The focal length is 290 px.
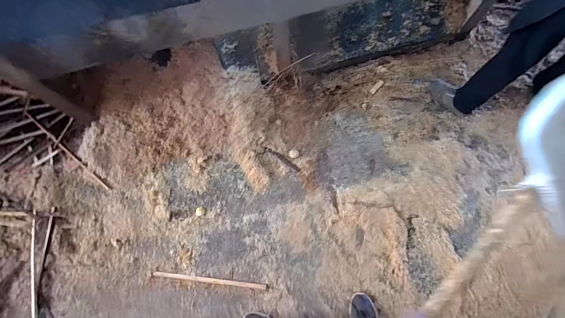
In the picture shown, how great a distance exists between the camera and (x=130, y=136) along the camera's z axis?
1.30m

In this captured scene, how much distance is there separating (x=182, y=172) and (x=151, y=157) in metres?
0.17

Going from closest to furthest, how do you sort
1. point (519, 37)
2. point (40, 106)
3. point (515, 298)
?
point (519, 37) < point (515, 298) < point (40, 106)

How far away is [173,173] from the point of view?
1352 mm

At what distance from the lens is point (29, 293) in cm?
122.8

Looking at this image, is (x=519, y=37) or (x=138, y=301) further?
(x=138, y=301)

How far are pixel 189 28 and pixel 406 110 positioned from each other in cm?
104.3

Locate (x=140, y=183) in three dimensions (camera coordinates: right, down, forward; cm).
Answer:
(-66.1, 11.3, 133.5)

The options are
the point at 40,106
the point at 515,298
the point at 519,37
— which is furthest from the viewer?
the point at 40,106

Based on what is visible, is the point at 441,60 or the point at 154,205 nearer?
the point at 154,205

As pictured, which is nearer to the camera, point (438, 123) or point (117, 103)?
point (117, 103)

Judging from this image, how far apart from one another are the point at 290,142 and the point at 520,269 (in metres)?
1.12

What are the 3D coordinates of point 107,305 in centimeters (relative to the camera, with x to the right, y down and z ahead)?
(-74.2, 62.1, 121.2)

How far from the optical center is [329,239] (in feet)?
4.16

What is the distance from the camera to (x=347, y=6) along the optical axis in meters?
1.25

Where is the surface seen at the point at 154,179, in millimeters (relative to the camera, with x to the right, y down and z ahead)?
(-596, 96, 1338)

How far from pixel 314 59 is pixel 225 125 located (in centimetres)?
51.6

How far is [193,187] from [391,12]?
1211 millimetres

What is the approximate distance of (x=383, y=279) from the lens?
1.22m

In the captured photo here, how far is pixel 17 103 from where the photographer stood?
1.45 m

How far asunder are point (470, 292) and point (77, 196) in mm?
1762

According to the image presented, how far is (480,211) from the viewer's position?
126.1 centimetres

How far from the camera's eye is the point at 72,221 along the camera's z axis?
1.28 metres
